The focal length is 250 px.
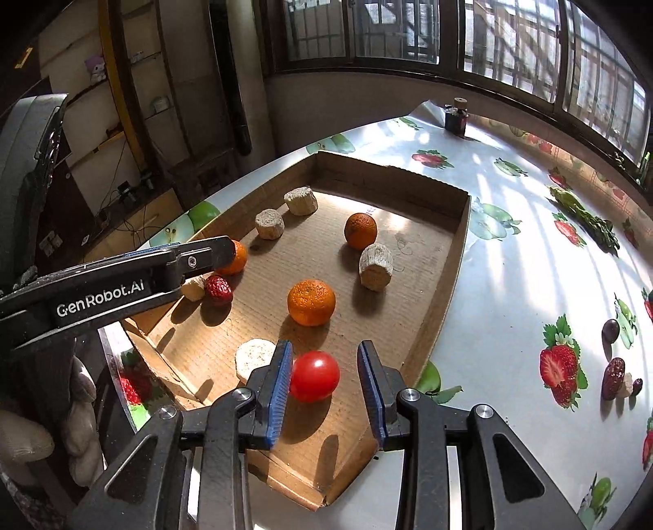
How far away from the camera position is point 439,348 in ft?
0.540

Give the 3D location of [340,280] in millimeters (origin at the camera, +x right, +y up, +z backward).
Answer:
(15, 1, -205)

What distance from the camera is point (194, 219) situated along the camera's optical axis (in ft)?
0.856

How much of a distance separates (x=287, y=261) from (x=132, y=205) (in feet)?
5.388

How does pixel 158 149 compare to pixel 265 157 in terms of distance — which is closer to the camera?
pixel 158 149

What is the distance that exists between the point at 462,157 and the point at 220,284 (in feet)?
1.503

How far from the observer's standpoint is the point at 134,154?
123.0 centimetres

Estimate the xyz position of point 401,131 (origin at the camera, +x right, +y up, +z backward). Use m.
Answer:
(0.172, 0.329, -0.456)

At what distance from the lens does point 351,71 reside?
3.610 ft

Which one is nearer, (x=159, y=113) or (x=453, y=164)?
(x=453, y=164)

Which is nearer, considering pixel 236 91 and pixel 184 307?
pixel 184 307

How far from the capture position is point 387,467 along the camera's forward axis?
0.385 ft

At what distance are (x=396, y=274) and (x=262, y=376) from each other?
150 millimetres

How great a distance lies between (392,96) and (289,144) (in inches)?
39.36

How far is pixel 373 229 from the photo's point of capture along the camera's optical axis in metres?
0.208

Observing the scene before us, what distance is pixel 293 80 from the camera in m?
1.355

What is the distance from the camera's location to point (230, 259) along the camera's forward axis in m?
0.142
